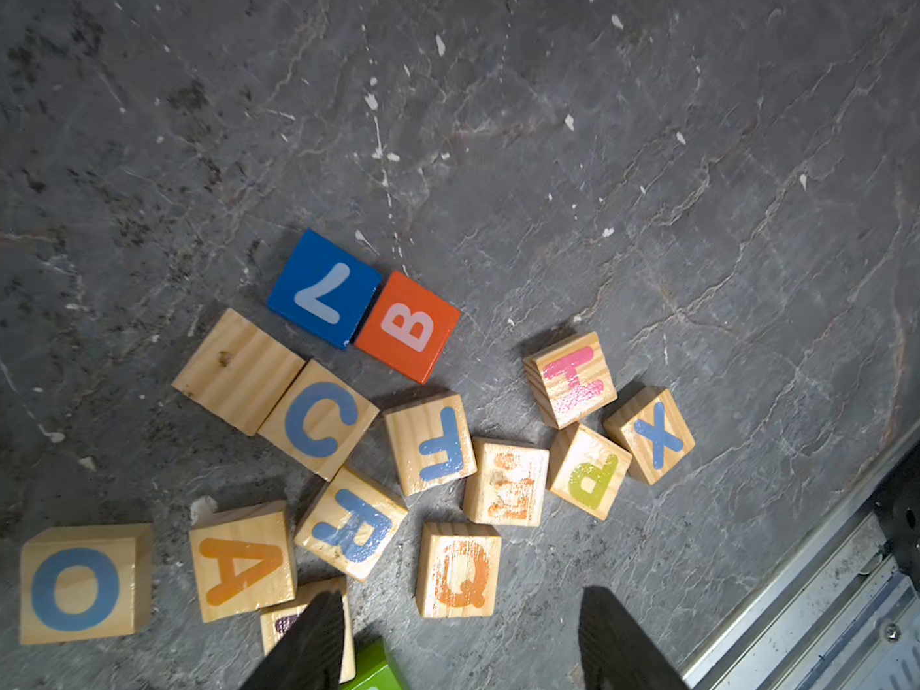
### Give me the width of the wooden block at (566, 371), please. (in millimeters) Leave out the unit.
32

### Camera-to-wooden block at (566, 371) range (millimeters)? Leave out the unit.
179

